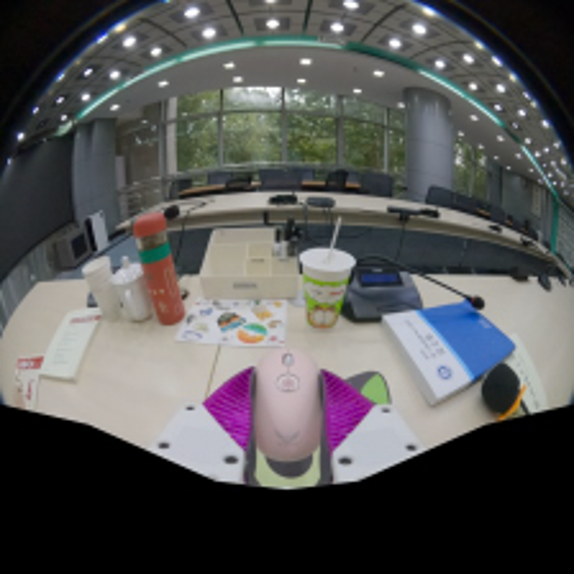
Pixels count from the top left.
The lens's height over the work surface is 27.9 centimetres.
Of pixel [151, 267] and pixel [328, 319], pixel [151, 267] is higher.
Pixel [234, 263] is 6.1 centimetres above the work surface.
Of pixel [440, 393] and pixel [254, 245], pixel [440, 393] is lower.
